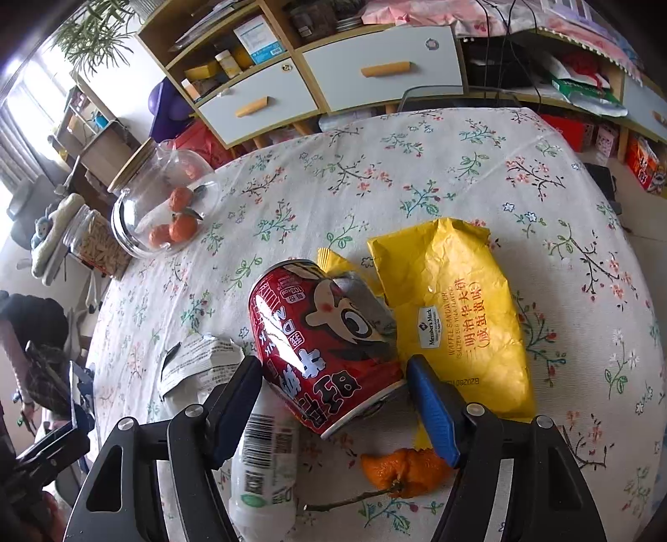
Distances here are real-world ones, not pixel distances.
* **the spot at pixel x=250, y=133 distance from the spot at pixel x=267, y=346:** 0.815 meters
* **the spot at pixel x=250, y=133 z-depth:** 0.676 meters
* **the spot at pixel x=252, y=460 observed depth:** 0.101 meters
